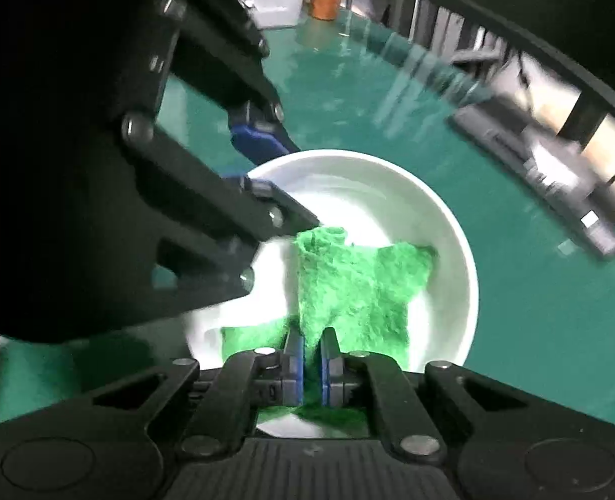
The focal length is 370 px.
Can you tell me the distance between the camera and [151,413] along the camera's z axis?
0.204 ft

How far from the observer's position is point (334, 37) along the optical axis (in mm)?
549

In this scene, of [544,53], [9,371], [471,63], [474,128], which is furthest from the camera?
[471,63]

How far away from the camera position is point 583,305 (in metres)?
0.30

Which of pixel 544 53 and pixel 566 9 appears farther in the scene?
pixel 544 53

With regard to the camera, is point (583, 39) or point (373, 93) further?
point (373, 93)

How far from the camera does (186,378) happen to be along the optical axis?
0.265 feet

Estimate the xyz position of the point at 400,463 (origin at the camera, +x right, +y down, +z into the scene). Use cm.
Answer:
(1.5, 3.4, 5.2)

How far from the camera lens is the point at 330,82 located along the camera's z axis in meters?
0.45

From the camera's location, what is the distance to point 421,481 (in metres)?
0.05

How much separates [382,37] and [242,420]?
693mm

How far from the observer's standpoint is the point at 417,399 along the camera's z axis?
7.3cm

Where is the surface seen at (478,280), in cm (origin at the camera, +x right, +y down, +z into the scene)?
(14.5, 2.6, 29.4)

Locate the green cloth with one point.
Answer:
(354, 289)

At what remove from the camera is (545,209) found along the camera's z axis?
375 mm

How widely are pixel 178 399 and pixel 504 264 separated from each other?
0.32m

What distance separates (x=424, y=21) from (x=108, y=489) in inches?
64.44

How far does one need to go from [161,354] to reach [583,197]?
49.6 cm
